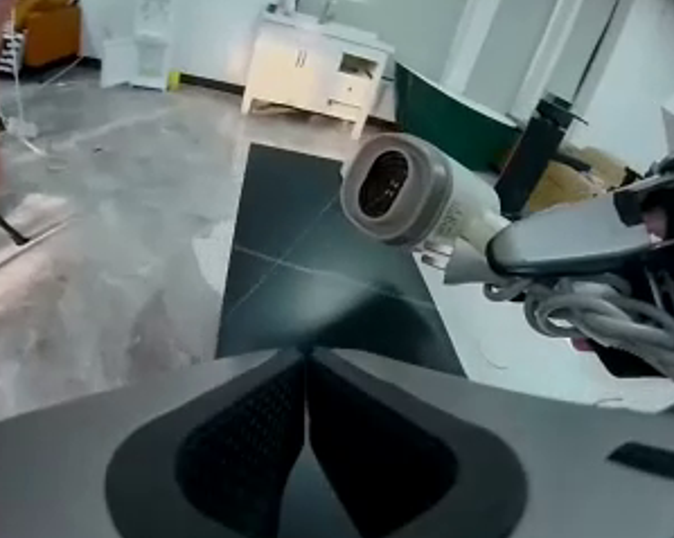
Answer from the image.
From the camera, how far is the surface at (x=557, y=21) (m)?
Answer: 2.57
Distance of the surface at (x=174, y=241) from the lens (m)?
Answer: 1.25
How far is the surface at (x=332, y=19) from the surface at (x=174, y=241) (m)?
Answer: 2.41
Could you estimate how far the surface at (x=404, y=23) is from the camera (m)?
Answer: 2.51
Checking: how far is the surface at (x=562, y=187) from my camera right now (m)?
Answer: 2.43
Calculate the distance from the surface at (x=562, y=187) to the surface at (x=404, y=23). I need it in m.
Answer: 1.95
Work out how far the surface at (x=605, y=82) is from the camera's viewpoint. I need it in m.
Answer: 2.99
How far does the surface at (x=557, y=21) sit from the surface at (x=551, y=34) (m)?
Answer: 0.16
